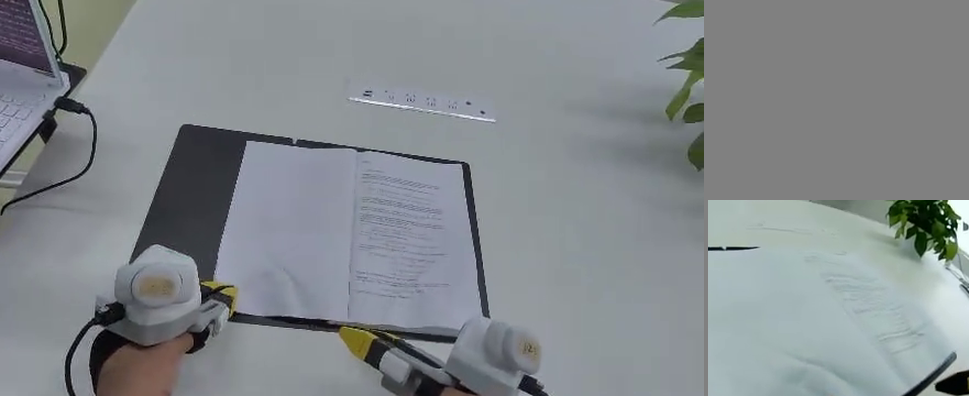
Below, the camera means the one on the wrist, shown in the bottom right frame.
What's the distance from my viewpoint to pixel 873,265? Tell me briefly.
I'd estimate 51.6 centimeters.
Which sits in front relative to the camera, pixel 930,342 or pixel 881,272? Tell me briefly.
Going with pixel 930,342.
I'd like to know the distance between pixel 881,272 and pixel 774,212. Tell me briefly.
Roughly 38.6 centimeters in a straight line.
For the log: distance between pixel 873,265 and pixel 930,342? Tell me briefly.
roughly 26.2 centimeters
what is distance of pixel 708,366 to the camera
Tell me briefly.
13.4 centimeters, roughly.
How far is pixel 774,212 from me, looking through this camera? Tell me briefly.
It's roughly 62.9 centimeters from the lens.
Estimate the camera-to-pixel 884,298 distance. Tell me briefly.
Around 35.5 centimeters.
